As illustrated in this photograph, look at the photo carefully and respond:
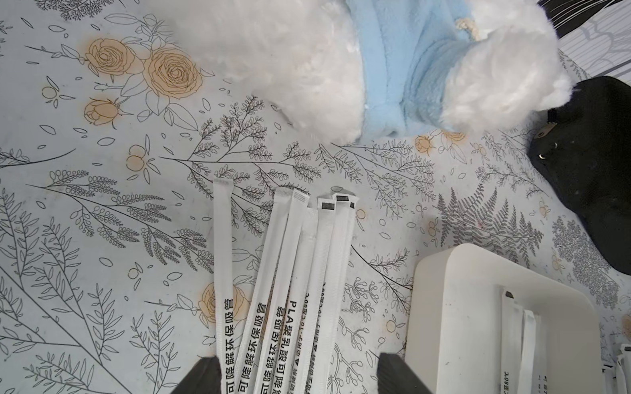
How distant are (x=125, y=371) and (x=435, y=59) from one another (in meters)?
0.243

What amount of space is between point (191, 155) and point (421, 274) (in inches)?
7.99

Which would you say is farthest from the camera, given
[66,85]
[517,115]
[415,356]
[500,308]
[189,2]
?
[500,308]

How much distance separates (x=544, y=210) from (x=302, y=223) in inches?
12.28

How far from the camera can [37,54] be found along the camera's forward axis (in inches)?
6.44

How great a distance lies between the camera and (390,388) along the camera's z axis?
0.247 ft

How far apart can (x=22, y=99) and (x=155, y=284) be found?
0.132 meters

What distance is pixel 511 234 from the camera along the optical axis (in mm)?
309

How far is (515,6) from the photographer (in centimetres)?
20.3

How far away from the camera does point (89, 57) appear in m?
0.176

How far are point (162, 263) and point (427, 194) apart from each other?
236 mm

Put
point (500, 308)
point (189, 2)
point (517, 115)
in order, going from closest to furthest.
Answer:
1. point (189, 2)
2. point (517, 115)
3. point (500, 308)

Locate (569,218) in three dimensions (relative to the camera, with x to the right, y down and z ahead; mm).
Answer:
(313, 27, 361)

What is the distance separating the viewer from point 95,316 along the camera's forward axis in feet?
0.470

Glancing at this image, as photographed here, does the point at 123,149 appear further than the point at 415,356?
No

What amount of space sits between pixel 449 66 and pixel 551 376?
11.82 inches

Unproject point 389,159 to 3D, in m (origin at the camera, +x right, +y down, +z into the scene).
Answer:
(0.068, -0.032, 0.264)

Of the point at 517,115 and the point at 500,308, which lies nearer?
the point at 517,115

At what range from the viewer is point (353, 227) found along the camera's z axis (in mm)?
230

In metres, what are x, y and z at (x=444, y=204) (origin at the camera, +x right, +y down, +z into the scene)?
(0.126, 0.008, 0.279)

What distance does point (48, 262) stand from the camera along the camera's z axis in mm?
141

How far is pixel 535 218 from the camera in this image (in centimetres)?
33.3
